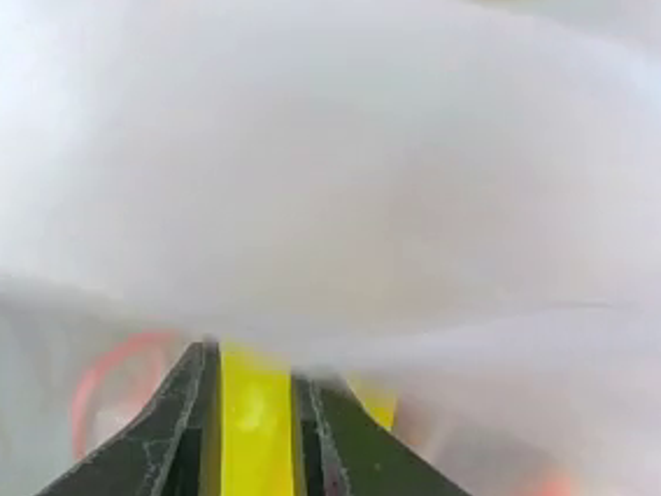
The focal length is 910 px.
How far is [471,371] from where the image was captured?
0.259 metres

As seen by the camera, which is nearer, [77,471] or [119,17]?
[77,471]

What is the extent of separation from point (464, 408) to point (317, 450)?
16.7 centimetres

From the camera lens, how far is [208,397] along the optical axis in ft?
0.403

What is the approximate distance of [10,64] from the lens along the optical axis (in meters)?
0.205

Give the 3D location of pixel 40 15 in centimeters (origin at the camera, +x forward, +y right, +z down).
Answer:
(20.0, -6.5, -5.2)

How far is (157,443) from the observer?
0.328ft

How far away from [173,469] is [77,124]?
13.8cm

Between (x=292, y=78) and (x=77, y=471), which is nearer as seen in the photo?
(x=77, y=471)

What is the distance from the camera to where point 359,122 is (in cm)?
22.1

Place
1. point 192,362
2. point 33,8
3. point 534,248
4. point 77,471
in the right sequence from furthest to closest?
point 534,248 > point 33,8 > point 192,362 > point 77,471

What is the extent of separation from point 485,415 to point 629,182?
7.6 centimetres

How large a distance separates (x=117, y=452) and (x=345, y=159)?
0.138 m

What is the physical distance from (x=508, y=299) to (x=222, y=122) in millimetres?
93

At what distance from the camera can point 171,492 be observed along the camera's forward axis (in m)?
0.092

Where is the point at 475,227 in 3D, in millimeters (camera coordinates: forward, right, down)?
(240, 37, -5)

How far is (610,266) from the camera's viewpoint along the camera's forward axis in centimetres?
25.2

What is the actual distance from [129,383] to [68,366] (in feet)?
0.065

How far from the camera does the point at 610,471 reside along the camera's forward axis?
0.270 metres

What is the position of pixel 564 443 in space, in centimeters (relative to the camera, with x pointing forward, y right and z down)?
(26.8, 6.7, 5.6)

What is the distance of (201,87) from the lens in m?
0.212

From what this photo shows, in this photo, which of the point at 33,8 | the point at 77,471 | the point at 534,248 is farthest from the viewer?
the point at 534,248

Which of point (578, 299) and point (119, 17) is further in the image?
point (578, 299)
